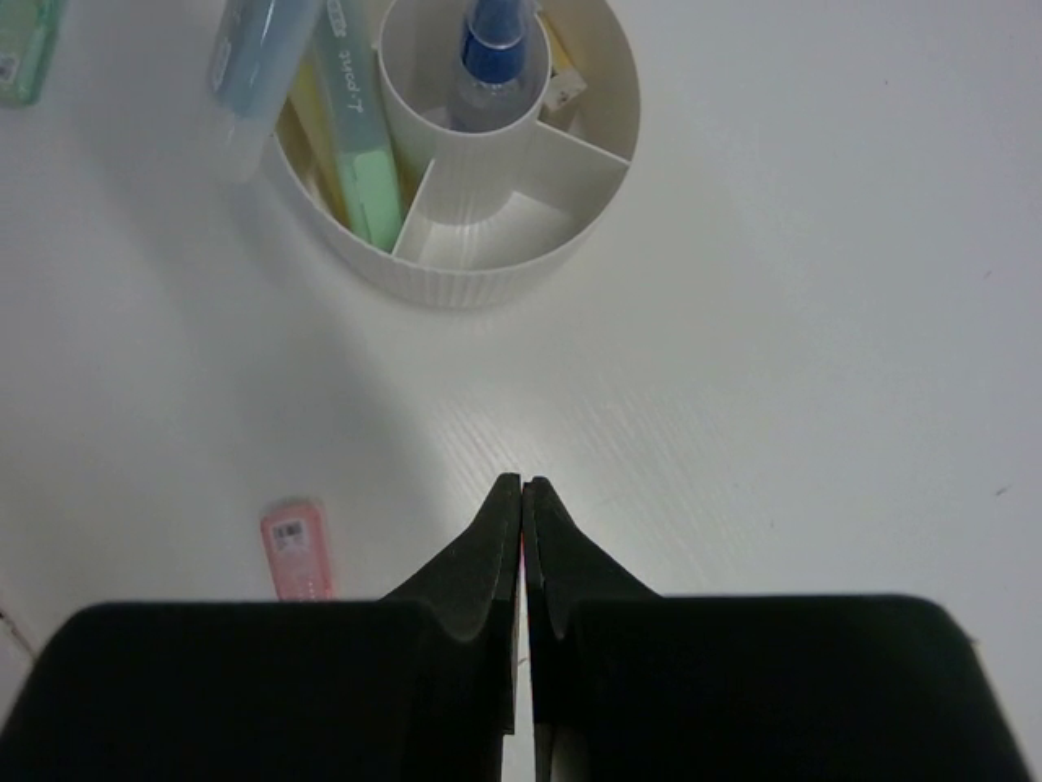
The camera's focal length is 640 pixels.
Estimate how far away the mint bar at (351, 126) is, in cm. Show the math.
Physical size ≈ 2.0 cm
Edge pixels: (329, 131), (384, 119)
Apparent size = sqrt((384 - 329)^2 + (131 - 119)^2) = 56 px
Depth = focal length * physical size / apparent size = 640 * 2.0 / 56 = 22.9 cm
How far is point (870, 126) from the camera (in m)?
0.385
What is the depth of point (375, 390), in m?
0.325
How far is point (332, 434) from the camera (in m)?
0.320
